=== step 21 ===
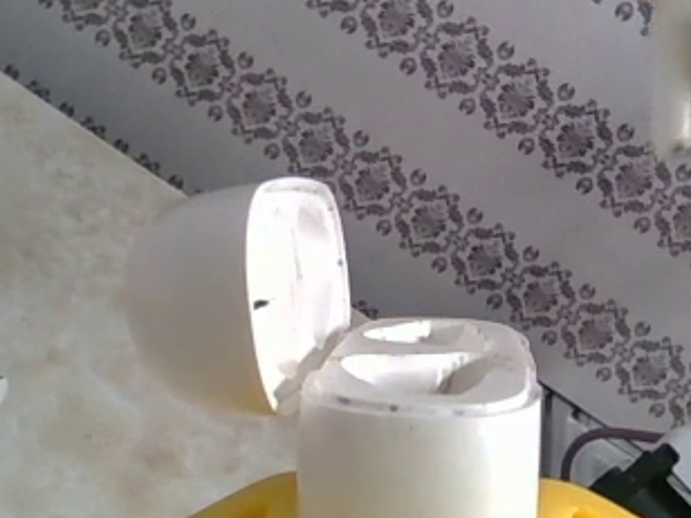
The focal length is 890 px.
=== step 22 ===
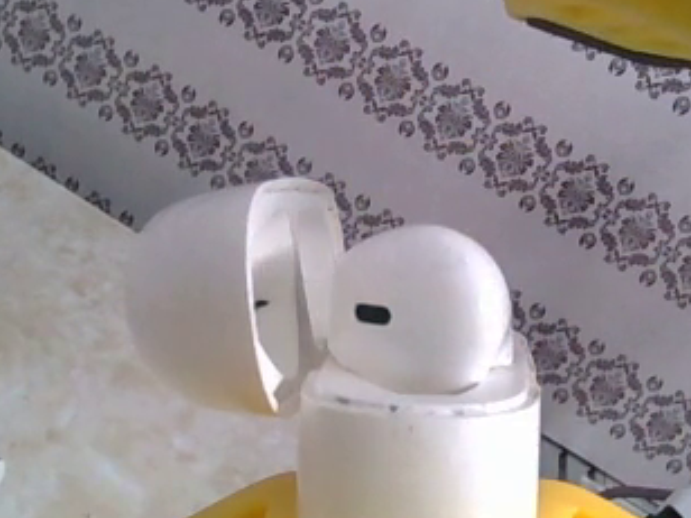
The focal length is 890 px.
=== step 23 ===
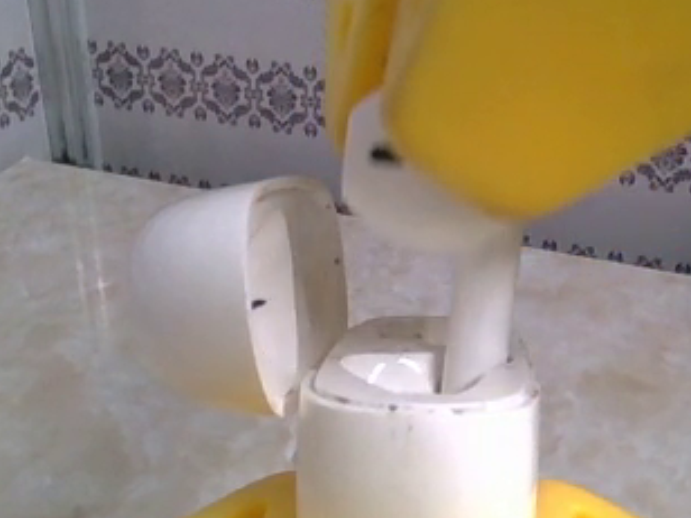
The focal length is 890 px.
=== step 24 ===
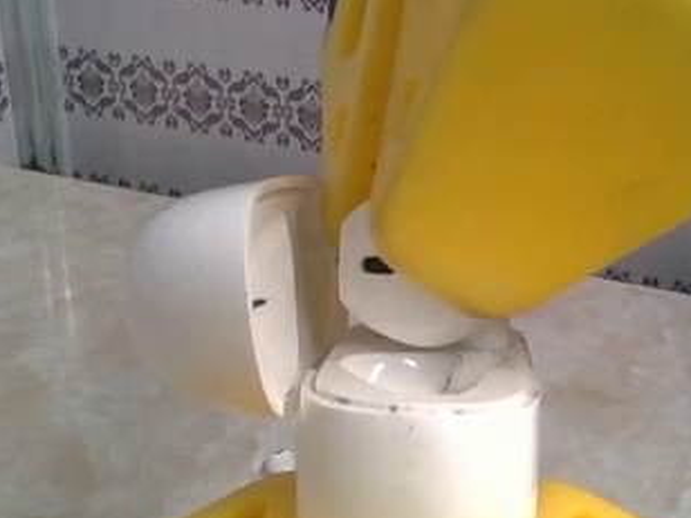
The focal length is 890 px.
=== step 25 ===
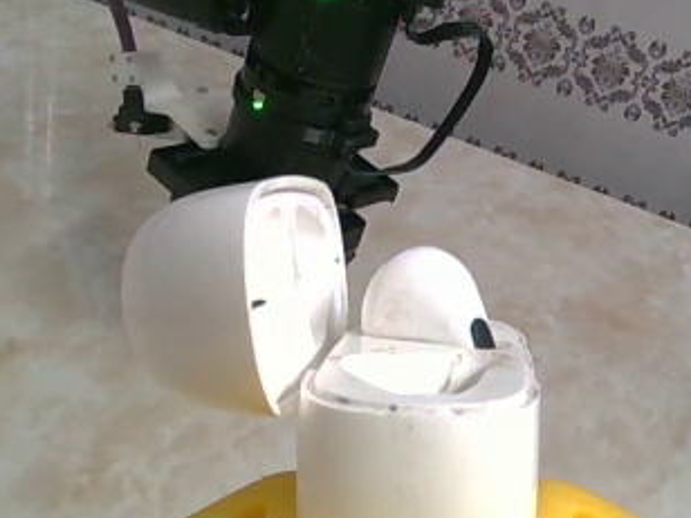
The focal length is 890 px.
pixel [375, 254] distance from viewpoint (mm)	541
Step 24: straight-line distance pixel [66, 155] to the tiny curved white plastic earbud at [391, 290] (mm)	922
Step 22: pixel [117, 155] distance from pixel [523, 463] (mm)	779
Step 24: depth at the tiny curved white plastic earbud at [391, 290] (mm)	82
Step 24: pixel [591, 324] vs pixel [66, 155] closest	pixel [591, 324]
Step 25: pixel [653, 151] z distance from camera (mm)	713
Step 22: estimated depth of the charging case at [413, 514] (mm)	68
